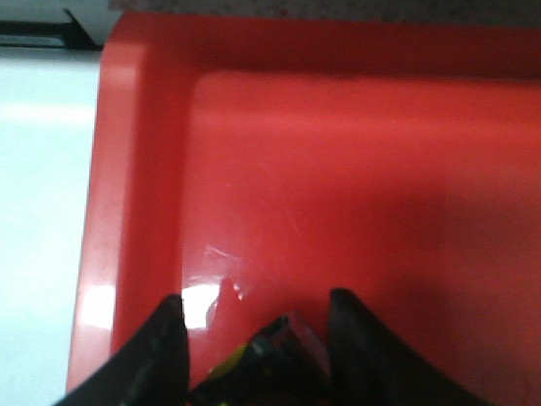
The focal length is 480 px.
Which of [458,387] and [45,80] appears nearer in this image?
[458,387]

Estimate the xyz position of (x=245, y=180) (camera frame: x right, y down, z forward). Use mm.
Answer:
(-9, -8, 177)

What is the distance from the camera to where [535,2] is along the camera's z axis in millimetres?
117

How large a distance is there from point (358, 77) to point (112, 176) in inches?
3.76

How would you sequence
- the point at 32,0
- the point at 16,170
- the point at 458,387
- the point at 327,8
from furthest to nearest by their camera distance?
1. the point at 16,170
2. the point at 32,0
3. the point at 327,8
4. the point at 458,387

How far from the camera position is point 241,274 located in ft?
0.56

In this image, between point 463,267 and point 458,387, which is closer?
point 458,387

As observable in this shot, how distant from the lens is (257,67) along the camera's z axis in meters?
0.18

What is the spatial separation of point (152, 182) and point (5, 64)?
8.1 centimetres

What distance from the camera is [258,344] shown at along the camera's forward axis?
0.11 m

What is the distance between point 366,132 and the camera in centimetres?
18.0

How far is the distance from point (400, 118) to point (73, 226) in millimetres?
127

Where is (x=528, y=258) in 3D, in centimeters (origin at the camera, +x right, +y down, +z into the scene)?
(9.0, 1.9, 17.3)

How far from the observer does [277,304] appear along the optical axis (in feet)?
0.56

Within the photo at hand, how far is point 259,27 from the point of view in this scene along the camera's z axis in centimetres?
15.4

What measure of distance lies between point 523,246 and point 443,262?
2.8cm

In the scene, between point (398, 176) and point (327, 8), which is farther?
point (398, 176)

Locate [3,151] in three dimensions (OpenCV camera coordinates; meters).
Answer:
(-0.100, -0.019, 0.179)

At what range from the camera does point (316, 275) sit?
17.3 centimetres

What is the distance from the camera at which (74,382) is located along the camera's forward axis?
0.14 metres

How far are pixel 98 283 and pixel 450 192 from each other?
12.4 cm

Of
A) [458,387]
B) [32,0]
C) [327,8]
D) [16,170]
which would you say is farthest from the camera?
[16,170]

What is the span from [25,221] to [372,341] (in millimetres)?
140
